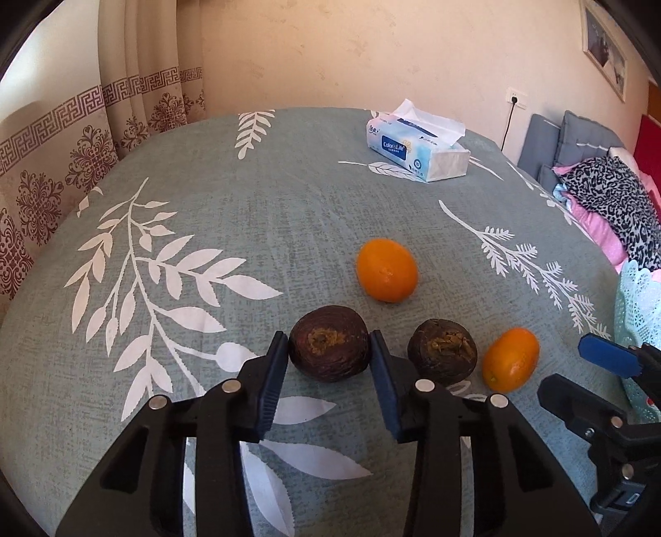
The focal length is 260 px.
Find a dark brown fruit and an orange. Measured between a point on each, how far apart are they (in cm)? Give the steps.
Dark brown fruit: at (329, 347), depth ≈ 11.3 cm
Orange: at (386, 269), depth ≈ 15.0 cm
Difference across the image ≈ 5.0 cm
Depth difference = 15.0 − 11.3 = 3.7 cm
Straight-line distance = √(difference across the image² + depth difference²) = √(5.0² + 3.7²) = 6.2 cm
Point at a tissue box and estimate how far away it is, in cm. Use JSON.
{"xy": [393, 136], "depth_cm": 28.8}
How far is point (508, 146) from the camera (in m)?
1.074
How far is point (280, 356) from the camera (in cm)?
10.5
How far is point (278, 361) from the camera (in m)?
0.100
